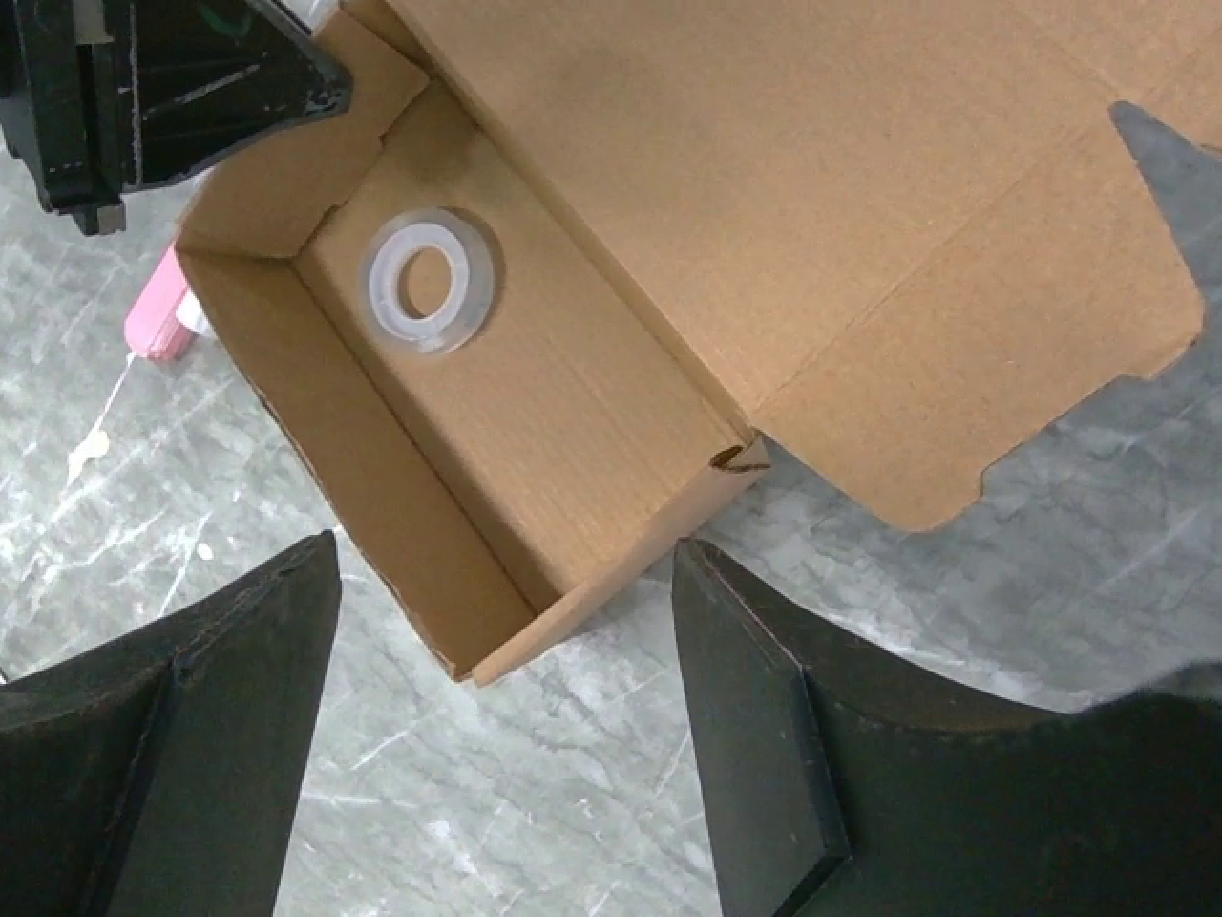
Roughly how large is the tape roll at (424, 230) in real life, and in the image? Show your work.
Real span ≈ 5.0 cm
Edge pixels: (427, 209), (427, 352)
Span in pixels = 352 - 209 = 143 px
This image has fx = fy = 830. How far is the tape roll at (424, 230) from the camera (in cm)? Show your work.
Distance = focal length × real span / span in pixels = 830 × 5.0 / 143 = 29.0 cm
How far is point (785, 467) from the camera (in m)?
0.237
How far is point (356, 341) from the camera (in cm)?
30.1
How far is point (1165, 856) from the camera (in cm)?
3.8
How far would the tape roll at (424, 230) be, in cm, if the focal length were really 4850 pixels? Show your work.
Distance = focal length × real span / span in pixels = 4850 × 5.0 / 143 = 169.6 cm
